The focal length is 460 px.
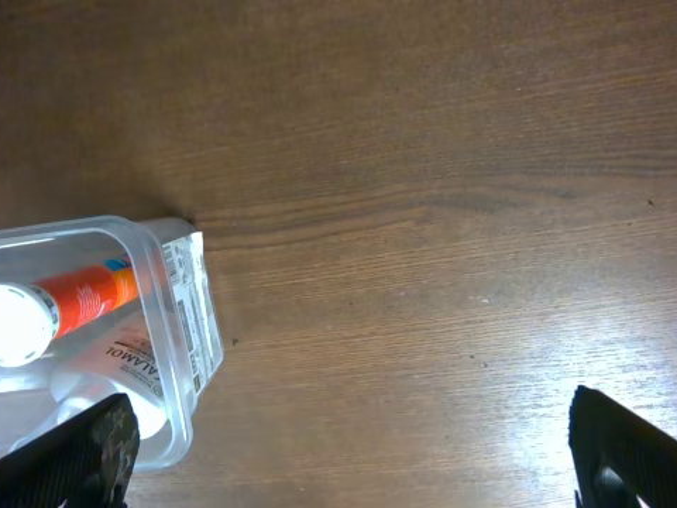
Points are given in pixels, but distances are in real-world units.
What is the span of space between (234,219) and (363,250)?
3.53 inches

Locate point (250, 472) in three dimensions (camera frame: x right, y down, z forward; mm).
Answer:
(-67, 166, 348)

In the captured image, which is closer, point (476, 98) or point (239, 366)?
point (476, 98)

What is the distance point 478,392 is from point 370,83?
0.223 meters

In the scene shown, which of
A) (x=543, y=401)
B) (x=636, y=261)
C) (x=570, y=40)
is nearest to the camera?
(x=570, y=40)

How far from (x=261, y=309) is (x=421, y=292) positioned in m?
0.111

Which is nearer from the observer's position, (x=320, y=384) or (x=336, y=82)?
(x=336, y=82)

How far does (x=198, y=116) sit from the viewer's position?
0.301m

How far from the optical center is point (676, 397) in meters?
0.312

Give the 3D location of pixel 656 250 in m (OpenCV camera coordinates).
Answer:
(0.206, -0.002, 0.295)

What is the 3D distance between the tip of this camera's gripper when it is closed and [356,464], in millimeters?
274

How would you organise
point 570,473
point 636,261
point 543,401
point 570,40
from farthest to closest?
point 543,401, point 636,261, point 570,40, point 570,473

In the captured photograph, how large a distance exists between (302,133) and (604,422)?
254 millimetres

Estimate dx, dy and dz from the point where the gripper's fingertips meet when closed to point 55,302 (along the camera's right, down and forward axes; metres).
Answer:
(-0.120, -0.014, 0.099)

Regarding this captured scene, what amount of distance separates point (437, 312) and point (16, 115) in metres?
0.320

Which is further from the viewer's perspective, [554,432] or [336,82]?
[554,432]

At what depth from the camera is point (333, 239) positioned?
309 mm

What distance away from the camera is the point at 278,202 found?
0.307 m

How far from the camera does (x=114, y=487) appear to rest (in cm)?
8.2

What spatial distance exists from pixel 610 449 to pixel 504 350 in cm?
25.1

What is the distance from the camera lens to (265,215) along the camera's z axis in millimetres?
310

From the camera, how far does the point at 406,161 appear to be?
0.972ft

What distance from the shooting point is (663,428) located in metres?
0.317

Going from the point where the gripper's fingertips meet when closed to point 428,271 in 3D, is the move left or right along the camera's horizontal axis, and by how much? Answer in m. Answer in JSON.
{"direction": "right", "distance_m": 0.061}

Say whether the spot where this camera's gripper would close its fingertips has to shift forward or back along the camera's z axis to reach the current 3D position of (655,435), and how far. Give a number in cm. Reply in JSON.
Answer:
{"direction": "back", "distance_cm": 2.4}

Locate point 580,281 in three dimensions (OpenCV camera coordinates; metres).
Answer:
(0.160, 0.018, 0.302)

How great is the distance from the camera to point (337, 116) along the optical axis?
295 millimetres
